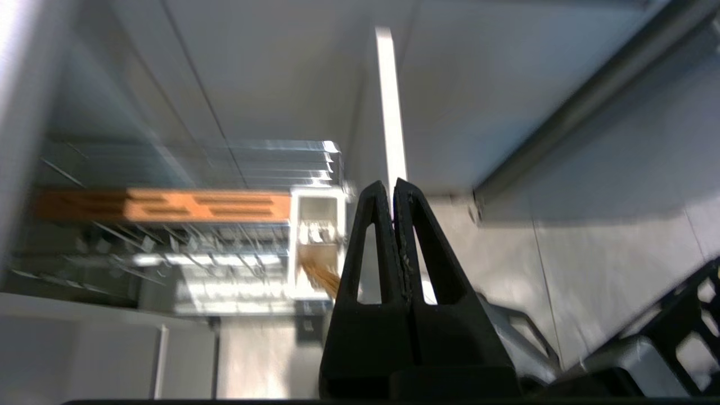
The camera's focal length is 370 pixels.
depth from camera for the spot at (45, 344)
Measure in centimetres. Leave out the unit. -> 35.0
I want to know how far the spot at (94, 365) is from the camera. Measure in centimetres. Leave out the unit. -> 41.6
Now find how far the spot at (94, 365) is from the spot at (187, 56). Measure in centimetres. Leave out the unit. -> 41.0
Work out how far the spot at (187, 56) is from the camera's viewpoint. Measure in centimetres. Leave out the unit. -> 50.8
